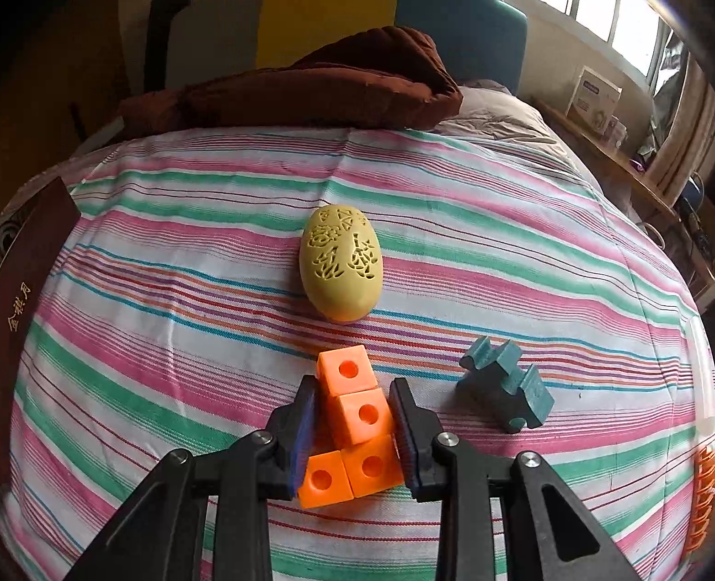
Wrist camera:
**Depth of the brown blanket seen at (324, 88) from the viewer? Answer in a sentence.**
Looking through the camera, the brown blanket seen at (324, 88) is about 232 mm away.

**Depth of the teal notched block seen at (507, 390) from the viewer? Answer in a sentence.**
Looking through the camera, the teal notched block seen at (507, 390) is about 103 mm away.

**Depth of the point at (258, 144) from the viewer? Answer in a sentence.**
Looking through the camera, the point at (258, 144) is about 242 mm away.

**Depth of the yellow carved egg seen at (341, 266) from the viewer? Answer in a sentence.**
Looking through the camera, the yellow carved egg seen at (341, 266) is about 130 mm away.

